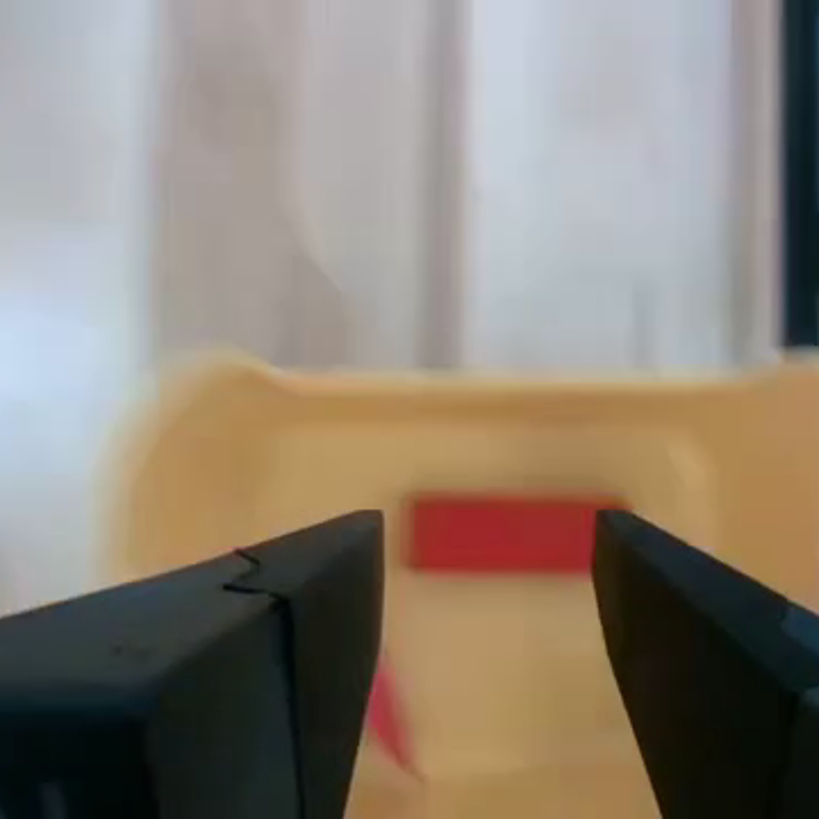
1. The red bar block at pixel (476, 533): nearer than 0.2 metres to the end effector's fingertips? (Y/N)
Y
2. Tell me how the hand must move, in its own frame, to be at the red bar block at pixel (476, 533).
right: 0.008 metres; down: 0.068 metres; forward: 0.126 metres
